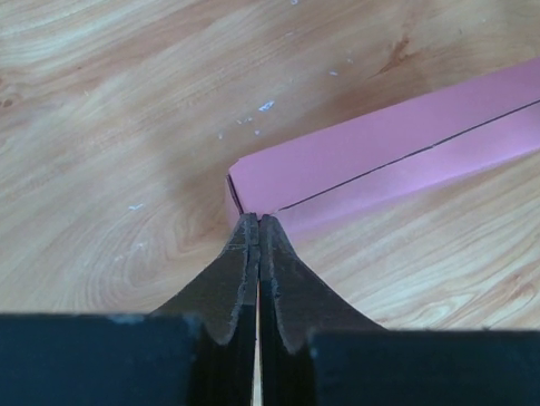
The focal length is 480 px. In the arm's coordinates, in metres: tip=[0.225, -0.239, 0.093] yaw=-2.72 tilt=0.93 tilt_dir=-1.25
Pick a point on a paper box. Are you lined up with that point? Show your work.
Paper box: at (406, 148)
Where the gripper would land if it went straight down: (236, 210)
Gap right in the picture: about 0.050 m
Gap up in the picture: about 0.025 m
Picture right, in the arm's axes = (cos(yaw), sin(yaw)) = (cos(-2.72), sin(-2.72)) = (-0.912, -0.409)
Picture up, in the arm's axes = (-sin(yaw), cos(yaw)) = (0.409, -0.912)
Move = gap right * picture right + gap up * picture up = 0.050 * (-0.912, -0.409) + 0.025 * (0.409, -0.912) = (-0.035, -0.043) m
New position = tip + move = (0.225, -0.239) + (-0.035, -0.043) = (0.190, -0.282) m
Length of the move = sqrt((-0.035)^2 + (-0.043)^2) = 0.055 m
Lined up (within 0.02 m)? 0.055 >= 0.02, so no
